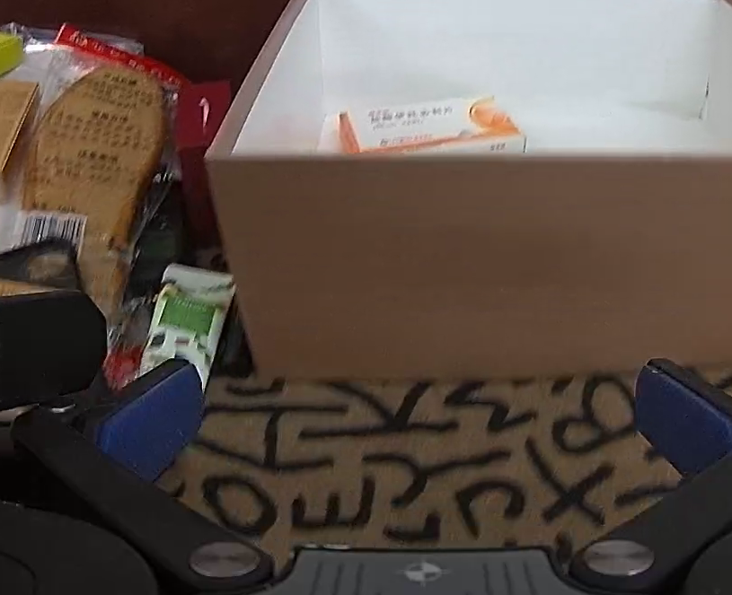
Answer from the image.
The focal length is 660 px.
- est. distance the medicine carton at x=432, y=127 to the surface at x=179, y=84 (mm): 175
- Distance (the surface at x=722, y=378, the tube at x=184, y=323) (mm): 251
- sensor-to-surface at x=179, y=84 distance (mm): 428
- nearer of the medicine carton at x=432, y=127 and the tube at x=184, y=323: tube
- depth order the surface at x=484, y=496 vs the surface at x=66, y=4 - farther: surface at x=66, y=4
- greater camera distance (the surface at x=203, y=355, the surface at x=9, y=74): surface at x=9, y=74
